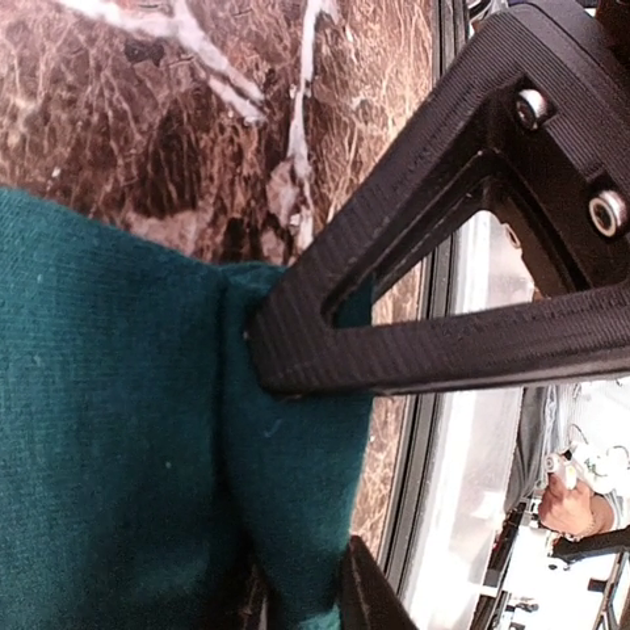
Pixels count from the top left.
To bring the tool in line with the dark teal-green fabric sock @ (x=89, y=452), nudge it left.
